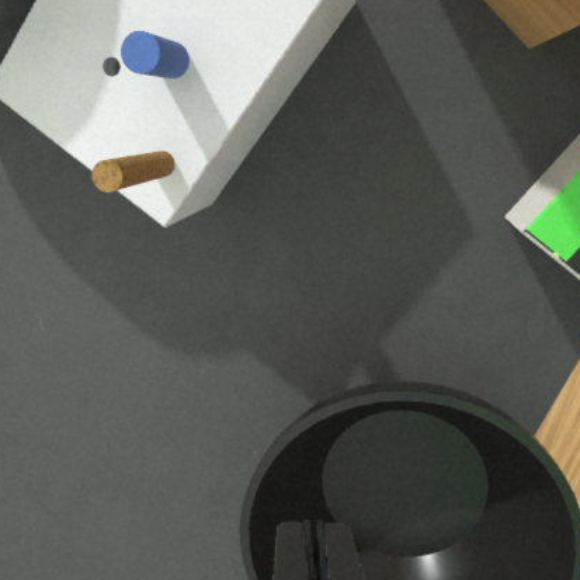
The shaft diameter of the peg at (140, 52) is 8 mm.
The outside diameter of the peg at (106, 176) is 6 mm.
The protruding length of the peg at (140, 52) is 23 mm.
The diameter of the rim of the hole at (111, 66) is 4 mm.
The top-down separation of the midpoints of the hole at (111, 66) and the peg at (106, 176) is 25 mm.
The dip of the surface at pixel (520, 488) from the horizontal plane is 54°.
